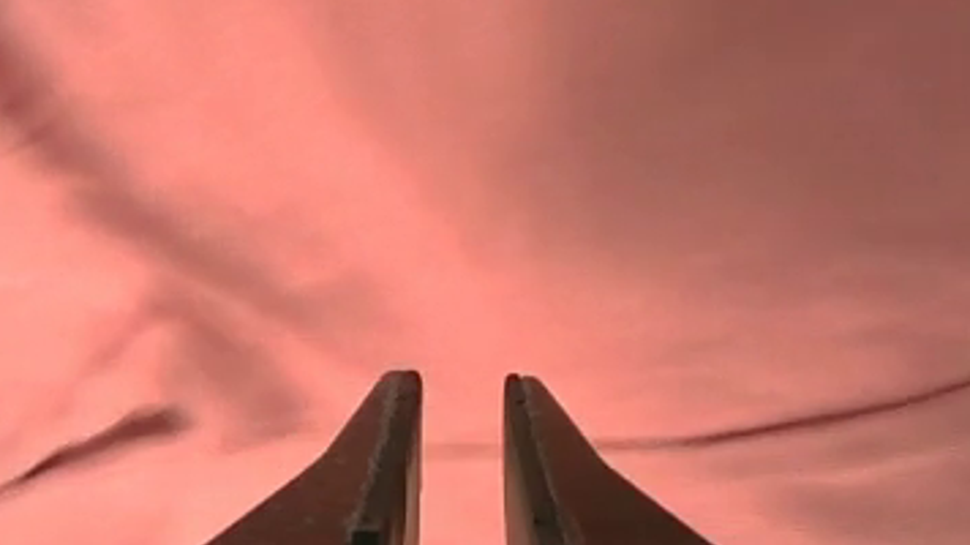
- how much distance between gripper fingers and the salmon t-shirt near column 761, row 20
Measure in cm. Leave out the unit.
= 6.6
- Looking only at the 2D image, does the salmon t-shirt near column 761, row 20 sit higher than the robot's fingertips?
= yes
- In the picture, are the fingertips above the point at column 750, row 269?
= no
